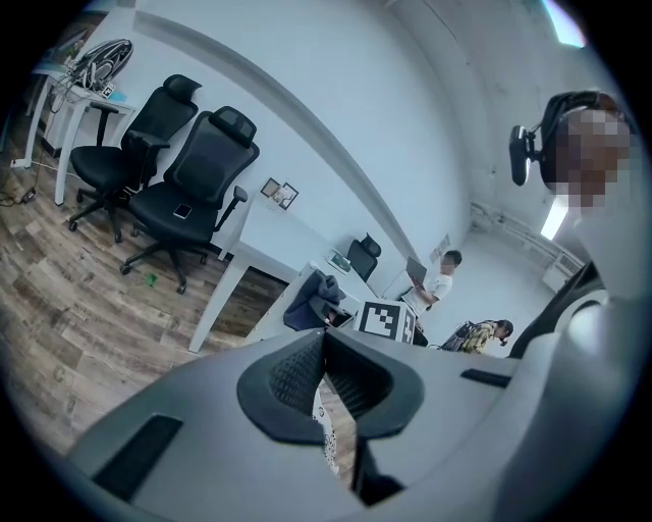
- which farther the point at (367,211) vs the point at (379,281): The point at (379,281)
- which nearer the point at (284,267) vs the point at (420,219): The point at (284,267)
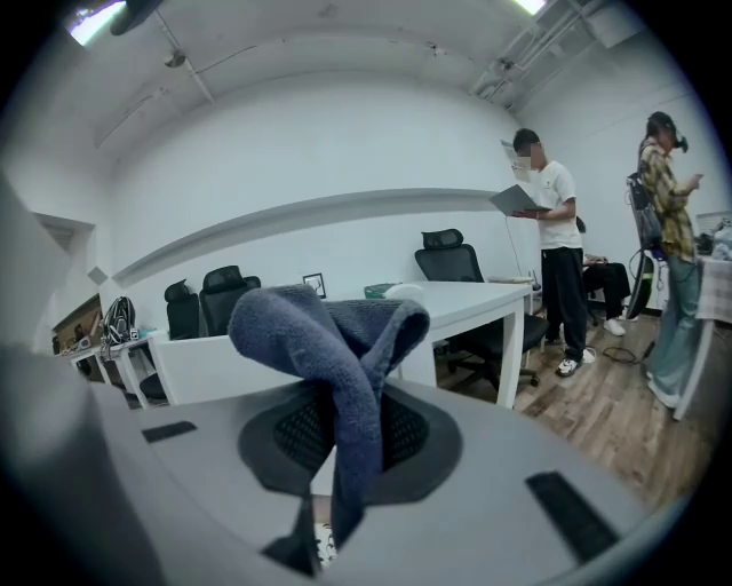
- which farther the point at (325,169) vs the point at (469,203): The point at (469,203)
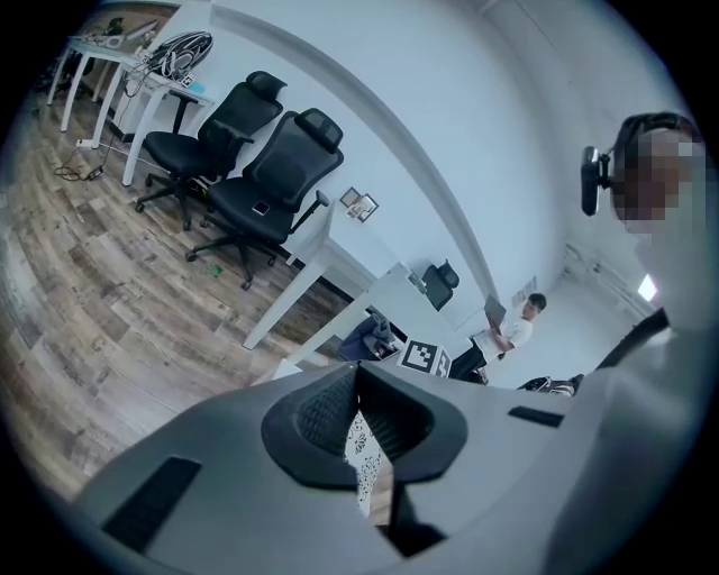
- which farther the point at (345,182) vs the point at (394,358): The point at (345,182)
